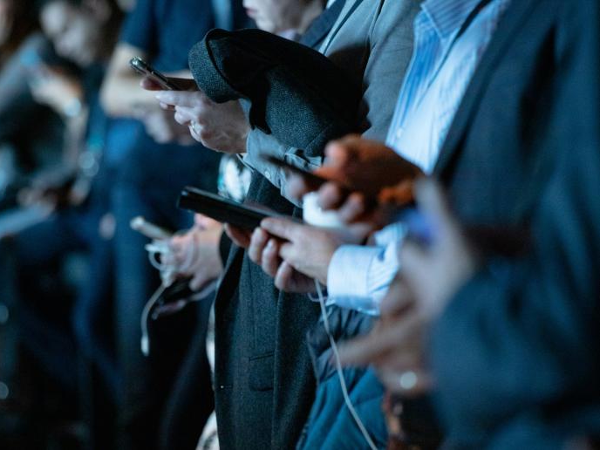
camera depth of the black smartphone @ (222, 208) ... 1.46 m
